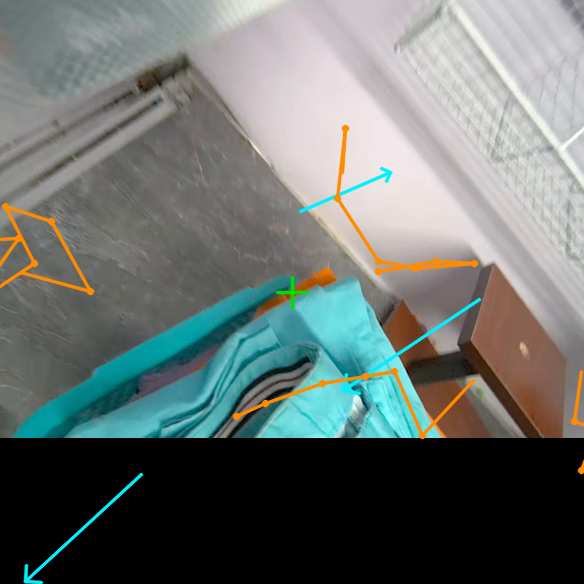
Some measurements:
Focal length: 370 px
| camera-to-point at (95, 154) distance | 406 mm |
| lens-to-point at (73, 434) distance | 178 mm |
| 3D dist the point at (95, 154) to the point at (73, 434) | 308 mm |
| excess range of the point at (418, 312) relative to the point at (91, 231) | 273 mm |
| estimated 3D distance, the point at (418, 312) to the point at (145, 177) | 471 mm |
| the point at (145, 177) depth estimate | 425 mm |
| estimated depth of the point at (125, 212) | 389 mm |
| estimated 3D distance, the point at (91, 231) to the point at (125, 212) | 43 mm |
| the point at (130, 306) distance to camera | 347 mm |
